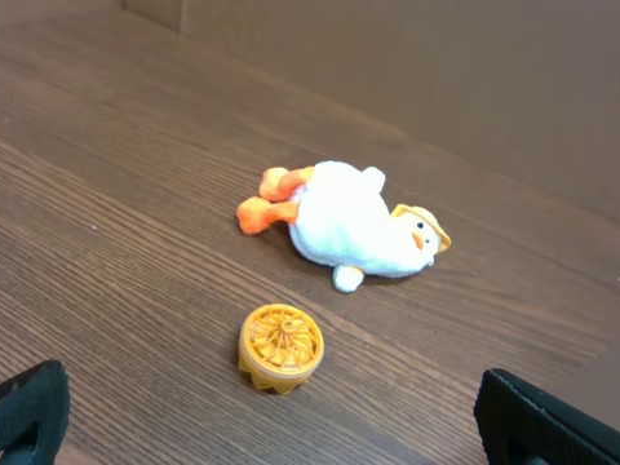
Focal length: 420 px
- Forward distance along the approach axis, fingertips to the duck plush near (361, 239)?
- Roughly 20.6 centimeters.
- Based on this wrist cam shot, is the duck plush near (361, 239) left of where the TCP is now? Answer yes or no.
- No.
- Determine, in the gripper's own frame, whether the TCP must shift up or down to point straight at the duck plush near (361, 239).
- Down.
